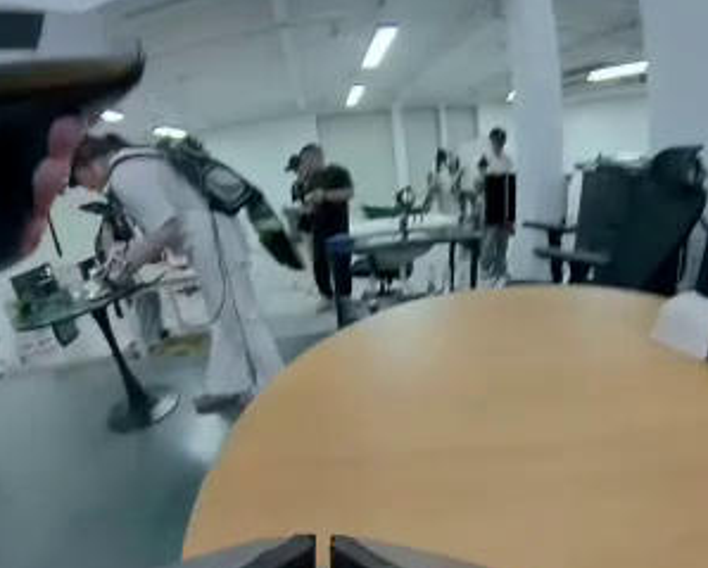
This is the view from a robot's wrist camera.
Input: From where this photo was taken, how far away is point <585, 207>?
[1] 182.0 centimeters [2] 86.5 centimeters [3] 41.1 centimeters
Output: 1
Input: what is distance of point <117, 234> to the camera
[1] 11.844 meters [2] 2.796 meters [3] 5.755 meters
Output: 2
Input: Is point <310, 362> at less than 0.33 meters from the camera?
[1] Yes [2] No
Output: 2
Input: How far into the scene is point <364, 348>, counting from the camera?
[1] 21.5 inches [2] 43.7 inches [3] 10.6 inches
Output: 1
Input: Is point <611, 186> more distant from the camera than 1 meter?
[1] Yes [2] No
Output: 1
